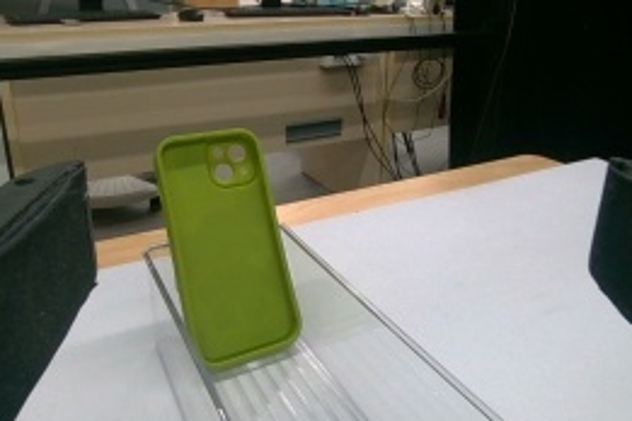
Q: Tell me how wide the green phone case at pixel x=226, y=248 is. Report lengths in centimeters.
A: It measures about 7.5 cm.
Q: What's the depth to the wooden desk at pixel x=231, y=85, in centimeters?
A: Its depth is about 157.5 cm.
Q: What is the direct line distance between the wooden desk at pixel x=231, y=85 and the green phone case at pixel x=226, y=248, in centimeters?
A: Close to 124.8 cm.
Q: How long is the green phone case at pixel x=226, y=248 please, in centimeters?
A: close to 15.4 cm
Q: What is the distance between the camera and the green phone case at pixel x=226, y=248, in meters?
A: Close to 0.358 m.
